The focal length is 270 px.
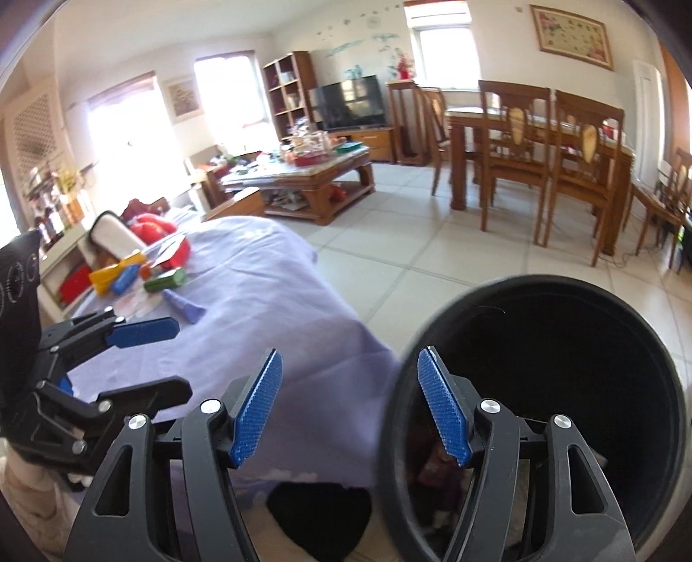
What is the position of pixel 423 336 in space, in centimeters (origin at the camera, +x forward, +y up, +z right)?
(19.7, -3.5, 5.9)

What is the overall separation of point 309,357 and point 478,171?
2.684m

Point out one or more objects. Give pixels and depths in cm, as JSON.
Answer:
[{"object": "lilac wrapper", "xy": [184, 305], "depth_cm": 28.8}]

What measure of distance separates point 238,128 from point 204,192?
154.1cm

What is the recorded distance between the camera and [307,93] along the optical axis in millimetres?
3408

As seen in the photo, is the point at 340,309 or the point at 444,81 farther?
the point at 444,81

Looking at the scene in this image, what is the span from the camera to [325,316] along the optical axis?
25.5cm

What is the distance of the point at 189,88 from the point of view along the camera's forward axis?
2.562 m

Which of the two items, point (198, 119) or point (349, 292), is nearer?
point (349, 292)

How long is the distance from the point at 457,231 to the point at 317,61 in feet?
12.501

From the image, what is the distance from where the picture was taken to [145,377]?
21.1 cm

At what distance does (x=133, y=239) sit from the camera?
3.016 feet

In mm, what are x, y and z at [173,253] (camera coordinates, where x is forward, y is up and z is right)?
(385, 63, -293)

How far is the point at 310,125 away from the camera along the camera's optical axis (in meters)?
3.697

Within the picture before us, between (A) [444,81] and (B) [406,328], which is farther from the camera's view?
(A) [444,81]

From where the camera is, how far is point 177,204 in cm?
307.9

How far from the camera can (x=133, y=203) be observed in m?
2.033

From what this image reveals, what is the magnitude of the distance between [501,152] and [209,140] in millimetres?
3824
